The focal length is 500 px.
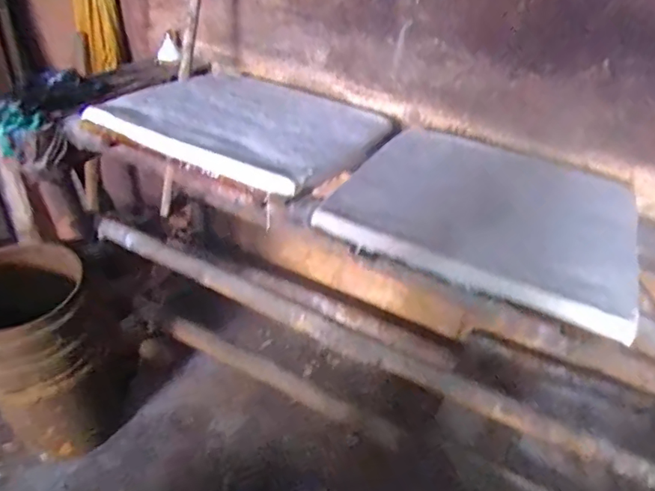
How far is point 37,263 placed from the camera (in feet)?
4.168

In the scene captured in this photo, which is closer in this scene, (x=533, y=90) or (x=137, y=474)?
(x=533, y=90)

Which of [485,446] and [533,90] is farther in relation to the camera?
[485,446]

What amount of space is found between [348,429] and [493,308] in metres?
0.572

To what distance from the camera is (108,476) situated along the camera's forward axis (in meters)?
1.394

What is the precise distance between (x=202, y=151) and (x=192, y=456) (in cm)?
95.0

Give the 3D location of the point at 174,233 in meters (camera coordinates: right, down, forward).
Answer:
(-0.598, -0.048, 1.961)

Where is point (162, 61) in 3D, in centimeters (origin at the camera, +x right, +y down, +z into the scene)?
(-47.6, -53.1, 144.6)

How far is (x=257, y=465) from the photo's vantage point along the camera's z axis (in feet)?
4.876

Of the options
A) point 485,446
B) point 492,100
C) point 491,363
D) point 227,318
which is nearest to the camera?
point 492,100

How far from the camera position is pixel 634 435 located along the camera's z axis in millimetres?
1397

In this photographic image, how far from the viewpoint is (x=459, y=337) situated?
1570mm

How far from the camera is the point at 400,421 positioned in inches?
57.64

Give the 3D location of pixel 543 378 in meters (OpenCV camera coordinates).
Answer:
(0.622, 0.382, 1.443)

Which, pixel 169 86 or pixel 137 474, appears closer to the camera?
pixel 169 86

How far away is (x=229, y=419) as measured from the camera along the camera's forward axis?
1.545 m

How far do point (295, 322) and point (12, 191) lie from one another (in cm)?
143.3

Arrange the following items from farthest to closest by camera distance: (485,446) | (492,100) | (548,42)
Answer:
(485,446)
(492,100)
(548,42)

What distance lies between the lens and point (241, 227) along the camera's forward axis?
195.9cm

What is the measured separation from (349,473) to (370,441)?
0.107m

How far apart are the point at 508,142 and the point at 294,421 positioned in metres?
1.022

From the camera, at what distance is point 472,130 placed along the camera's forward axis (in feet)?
4.035

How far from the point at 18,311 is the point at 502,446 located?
118.4cm
